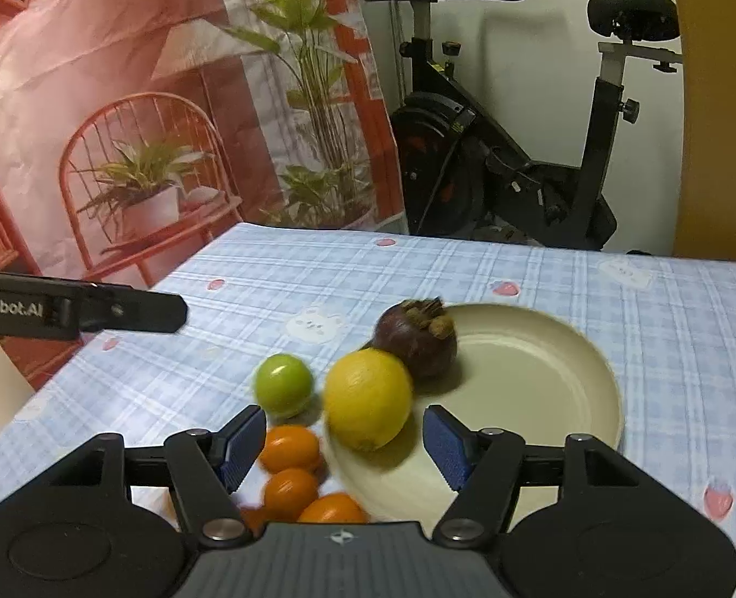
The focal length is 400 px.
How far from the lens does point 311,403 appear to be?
0.993ft

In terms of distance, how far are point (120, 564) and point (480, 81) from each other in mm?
1492

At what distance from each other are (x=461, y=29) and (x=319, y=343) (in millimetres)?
1306

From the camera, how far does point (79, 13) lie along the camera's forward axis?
21.46 inches

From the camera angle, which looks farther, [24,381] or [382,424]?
[24,381]

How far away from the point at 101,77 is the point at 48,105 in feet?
0.442

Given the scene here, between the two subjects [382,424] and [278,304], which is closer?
[382,424]

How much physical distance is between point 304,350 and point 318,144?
831 mm

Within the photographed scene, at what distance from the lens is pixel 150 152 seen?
792 millimetres

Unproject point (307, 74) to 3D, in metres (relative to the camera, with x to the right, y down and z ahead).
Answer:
(-0.151, -0.593, 0.946)

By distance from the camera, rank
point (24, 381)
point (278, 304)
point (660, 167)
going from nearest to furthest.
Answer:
1. point (278, 304)
2. point (24, 381)
3. point (660, 167)

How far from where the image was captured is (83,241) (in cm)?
76.1

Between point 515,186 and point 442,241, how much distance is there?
441 mm

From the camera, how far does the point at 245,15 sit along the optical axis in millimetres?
785

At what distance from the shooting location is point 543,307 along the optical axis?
1.119 feet

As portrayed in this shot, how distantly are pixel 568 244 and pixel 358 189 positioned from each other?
61.3 centimetres

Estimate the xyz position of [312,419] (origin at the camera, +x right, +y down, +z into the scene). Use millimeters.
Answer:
(-41, 89, 289)

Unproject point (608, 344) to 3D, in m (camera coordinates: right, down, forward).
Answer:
(0.196, 0.035, 0.287)

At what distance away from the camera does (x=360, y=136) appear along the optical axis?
1.103 meters

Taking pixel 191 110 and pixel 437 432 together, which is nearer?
pixel 437 432

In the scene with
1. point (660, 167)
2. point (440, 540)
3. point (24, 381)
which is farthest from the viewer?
point (660, 167)

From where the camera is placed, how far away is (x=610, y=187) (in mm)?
1053

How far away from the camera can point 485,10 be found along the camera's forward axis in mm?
1038
